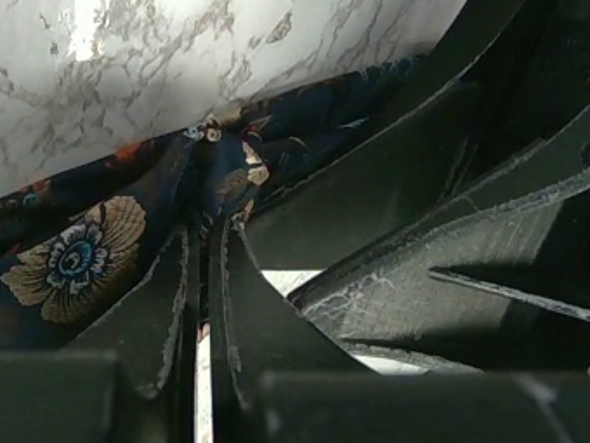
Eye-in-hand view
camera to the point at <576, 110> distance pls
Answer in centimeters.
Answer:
That's 19.1 centimeters.
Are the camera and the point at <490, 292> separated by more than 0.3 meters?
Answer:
no
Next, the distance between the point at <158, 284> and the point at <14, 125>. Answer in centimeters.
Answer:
I get 4.4 centimeters.
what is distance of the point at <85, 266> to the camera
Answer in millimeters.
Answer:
Close to 127 millimeters.
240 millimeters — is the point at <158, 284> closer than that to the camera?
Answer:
yes
